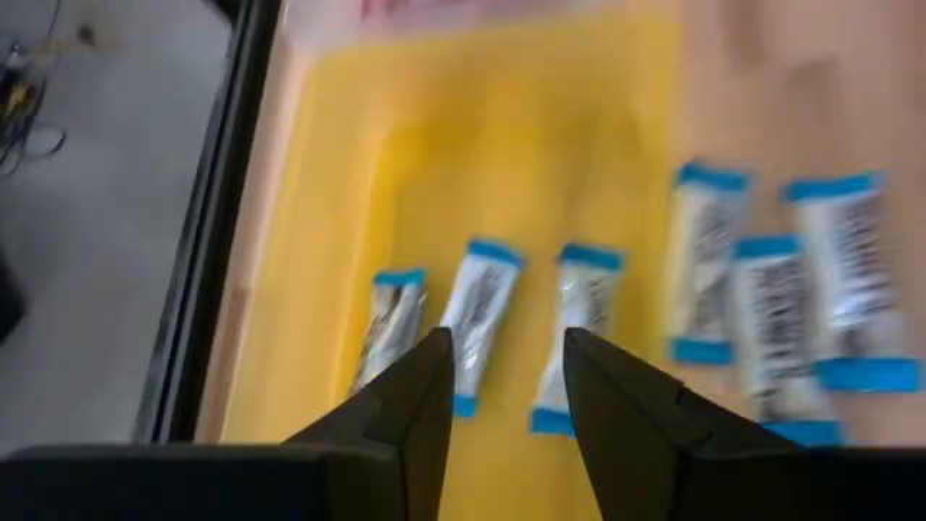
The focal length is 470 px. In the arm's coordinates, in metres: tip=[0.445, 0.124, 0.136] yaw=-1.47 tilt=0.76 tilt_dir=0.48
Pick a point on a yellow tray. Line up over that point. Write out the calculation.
Yellow tray: pixel (478, 161)
Where the gripper would land: (582, 392)
Gap right in the picture ~ -0.049 m
Gap up in the picture ~ 0.134 m
Picture right, in the arm's axes = (cos(yaw), sin(yaw)) = (cos(-1.47), sin(-1.47)) = (0.101, -0.995)
Picture up, in the arm's axes = (-sin(yaw), cos(yaw)) = (0.995, 0.101)
Move = gap right * picture right + gap up * picture up = -0.049 * (0.101, -0.995) + 0.134 * (0.995, 0.101) = (0.128, 0.062) m
Target = tip + move = (0.445, 0.124) + (0.128, 0.062) = (0.573, 0.186) m
Distance to move = sqrt(0.128**2 + 0.062**2) = 0.142 m
Lined up before moving (within 0.02 m)? 0.142 >= 0.02, so no
